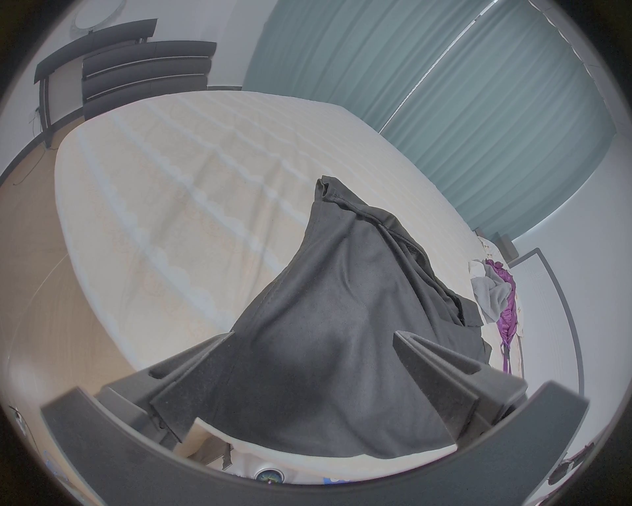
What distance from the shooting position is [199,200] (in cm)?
16.2

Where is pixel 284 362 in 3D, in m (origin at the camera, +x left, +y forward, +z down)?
(0.026, 0.125, 0.090)

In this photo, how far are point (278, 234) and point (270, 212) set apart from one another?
0.03 meters

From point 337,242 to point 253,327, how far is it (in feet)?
0.47

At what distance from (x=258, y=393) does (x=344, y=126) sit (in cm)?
85.2

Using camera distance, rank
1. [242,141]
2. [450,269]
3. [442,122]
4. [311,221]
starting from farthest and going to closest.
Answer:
[442,122] → [450,269] → [242,141] → [311,221]

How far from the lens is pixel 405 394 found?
15.4cm

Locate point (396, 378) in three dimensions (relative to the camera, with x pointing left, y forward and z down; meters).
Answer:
(-0.095, 0.161, 0.147)

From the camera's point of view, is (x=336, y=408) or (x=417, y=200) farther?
(x=417, y=200)

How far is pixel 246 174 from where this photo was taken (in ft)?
0.70

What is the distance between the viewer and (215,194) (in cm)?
17.6

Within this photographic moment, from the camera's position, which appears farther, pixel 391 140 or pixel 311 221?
pixel 391 140

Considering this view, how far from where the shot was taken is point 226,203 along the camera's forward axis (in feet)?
0.58

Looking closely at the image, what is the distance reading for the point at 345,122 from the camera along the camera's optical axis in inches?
27.23

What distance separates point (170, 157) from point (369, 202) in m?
0.34

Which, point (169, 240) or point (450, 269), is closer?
point (169, 240)

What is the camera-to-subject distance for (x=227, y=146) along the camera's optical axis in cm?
22.5

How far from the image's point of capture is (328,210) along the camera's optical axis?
0.810 feet

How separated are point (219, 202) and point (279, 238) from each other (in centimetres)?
8.1

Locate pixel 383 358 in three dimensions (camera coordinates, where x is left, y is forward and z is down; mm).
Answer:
(-77, 167, 119)

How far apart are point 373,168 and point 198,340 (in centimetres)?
55.0

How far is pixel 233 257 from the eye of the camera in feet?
0.51

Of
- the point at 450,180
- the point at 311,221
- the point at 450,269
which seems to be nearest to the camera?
the point at 311,221
